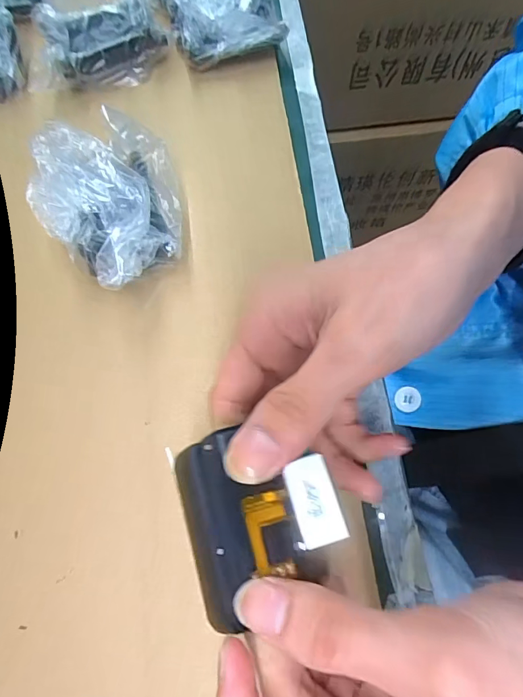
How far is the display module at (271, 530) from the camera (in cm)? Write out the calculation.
Endpoints: (202, 439), (245, 632)
True span ≈ 7.4 cm
Apparent span = √((245 − 202)² + (632 − 439)²) = 198 px
Focal length ≈ 430 px
Distance from the camera = focal length × true span ÷ apparent span = 430 × 7.4 ÷ 198 = 16.1 cm
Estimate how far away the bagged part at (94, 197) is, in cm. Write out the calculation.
Endpoints: (103, 105), (103, 287)
True span ≈ 9.9 cm
Apparent span = 287 − 105 = 182 px
Distance from the camera = focal length × true span ÷ apparent span = 430 × 9.9 ÷ 182 = 23.4 cm
